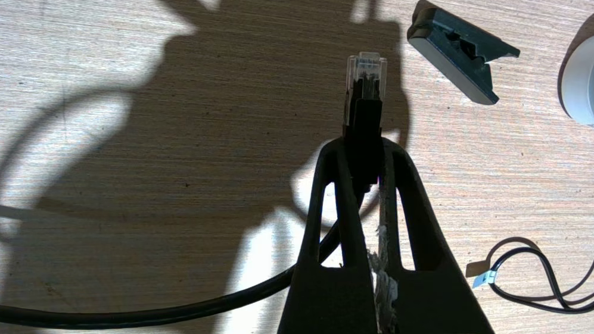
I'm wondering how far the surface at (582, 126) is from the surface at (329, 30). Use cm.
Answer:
16.5 cm
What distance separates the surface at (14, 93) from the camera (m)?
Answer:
0.171 m
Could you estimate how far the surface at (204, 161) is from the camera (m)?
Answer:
0.190 m
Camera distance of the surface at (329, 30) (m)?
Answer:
0.182 m
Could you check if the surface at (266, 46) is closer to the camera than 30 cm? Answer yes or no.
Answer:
yes
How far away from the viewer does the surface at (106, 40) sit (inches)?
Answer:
6.7 in
